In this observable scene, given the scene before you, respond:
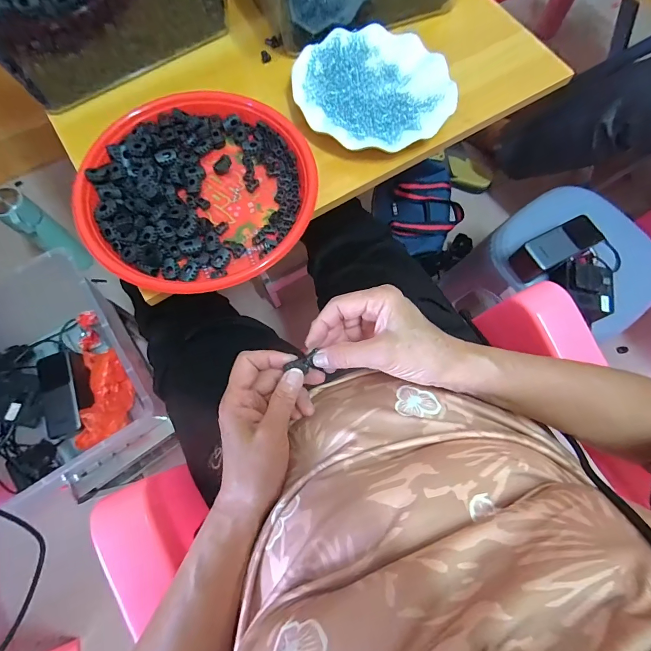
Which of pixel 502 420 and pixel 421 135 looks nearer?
pixel 502 420

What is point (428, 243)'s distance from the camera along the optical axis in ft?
2.911

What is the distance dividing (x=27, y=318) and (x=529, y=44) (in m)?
1.000

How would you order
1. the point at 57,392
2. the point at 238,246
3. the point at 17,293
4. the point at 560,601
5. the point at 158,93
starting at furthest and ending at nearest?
the point at 17,293 → the point at 57,392 → the point at 158,93 → the point at 238,246 → the point at 560,601

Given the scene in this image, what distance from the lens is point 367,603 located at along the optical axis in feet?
0.643

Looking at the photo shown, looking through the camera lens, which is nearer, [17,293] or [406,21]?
[406,21]

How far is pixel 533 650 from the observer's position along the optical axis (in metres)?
0.166

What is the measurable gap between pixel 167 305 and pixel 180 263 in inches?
5.65

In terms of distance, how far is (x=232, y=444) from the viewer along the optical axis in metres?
0.275

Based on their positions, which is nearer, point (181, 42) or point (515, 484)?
point (515, 484)

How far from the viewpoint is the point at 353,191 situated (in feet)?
1.378

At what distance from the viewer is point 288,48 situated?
1.513 feet

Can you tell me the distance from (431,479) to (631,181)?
3.448 feet

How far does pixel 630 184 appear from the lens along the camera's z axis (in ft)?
2.940

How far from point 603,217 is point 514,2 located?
120.2 cm

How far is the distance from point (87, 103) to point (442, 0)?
47.3 centimetres

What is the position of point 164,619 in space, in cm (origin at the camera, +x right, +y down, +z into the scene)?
(-11.3, 20.6, 25.3)

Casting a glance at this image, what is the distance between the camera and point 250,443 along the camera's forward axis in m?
0.271

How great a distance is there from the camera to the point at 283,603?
0.726ft

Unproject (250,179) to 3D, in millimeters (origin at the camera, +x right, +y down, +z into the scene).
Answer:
(-81, -158, 392)

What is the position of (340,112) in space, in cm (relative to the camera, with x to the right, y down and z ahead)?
(1.7, -24.5, 41.6)

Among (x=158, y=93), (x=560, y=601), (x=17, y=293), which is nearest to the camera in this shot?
(x=560, y=601)

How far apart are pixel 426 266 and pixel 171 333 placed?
2.098ft
